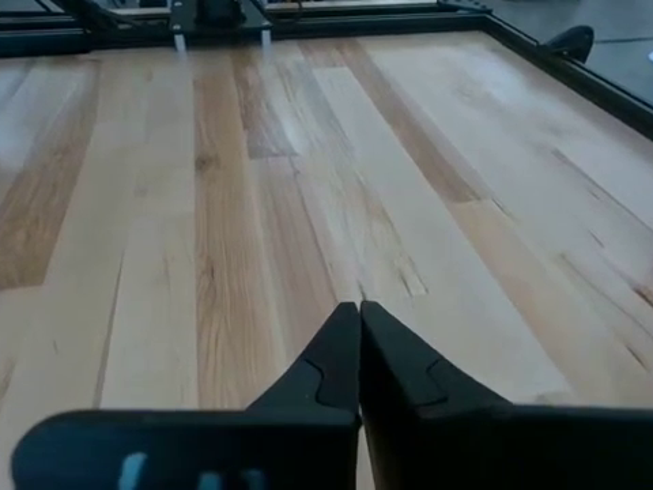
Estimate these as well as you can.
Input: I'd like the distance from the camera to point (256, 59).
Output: ~54 centimeters
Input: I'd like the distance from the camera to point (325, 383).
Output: ~6 centimeters
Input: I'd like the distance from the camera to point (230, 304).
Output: ~25 centimeters
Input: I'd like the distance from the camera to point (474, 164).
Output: ~37 centimeters
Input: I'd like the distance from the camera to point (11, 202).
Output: ~31 centimeters
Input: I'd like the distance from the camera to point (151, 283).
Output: ~25 centimeters
